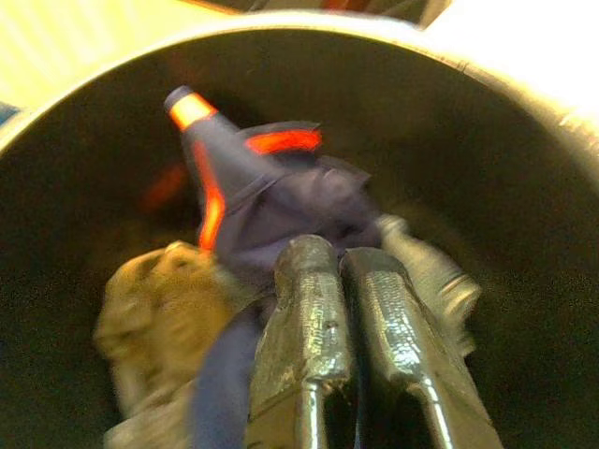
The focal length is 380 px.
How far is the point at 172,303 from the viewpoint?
0.946 feet

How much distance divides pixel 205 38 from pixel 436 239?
200mm

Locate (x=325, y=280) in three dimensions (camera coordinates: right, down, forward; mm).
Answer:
(3, 10, 70)

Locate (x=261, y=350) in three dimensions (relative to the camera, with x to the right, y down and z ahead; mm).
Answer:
(-9, 22, 67)

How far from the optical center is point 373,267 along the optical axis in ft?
0.245

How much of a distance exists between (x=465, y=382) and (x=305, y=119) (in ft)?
0.742

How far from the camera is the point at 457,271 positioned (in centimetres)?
25.6

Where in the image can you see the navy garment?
(280,200)

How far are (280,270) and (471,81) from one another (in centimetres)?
14.2

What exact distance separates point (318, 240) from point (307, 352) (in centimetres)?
3.5

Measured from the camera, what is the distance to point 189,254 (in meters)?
0.303

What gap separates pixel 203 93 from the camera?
244 mm

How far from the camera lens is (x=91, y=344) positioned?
27.7 centimetres

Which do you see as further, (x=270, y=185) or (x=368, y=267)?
(x=270, y=185)

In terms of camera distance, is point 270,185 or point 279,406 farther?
point 270,185

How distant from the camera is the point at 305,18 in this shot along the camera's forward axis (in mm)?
209

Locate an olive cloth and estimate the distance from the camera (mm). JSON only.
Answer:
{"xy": [153, 308], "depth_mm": 287}

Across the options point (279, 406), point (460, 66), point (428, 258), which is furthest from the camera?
point (428, 258)

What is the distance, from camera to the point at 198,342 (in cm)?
27.6
